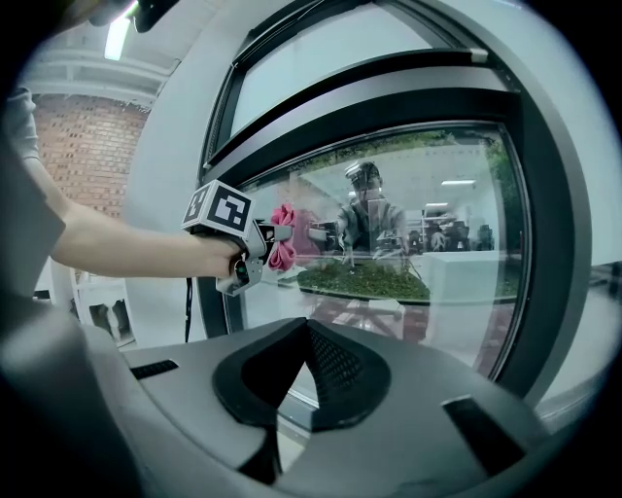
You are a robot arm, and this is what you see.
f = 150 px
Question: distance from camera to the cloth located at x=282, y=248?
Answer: ~27.7 centimeters

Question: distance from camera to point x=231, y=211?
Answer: ~16.7 centimeters

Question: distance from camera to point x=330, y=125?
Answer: ~23.2 centimeters

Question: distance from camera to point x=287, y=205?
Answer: ~29.7 centimeters

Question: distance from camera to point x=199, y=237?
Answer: ~15.6 centimeters

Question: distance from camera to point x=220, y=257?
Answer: ~17.4 centimeters

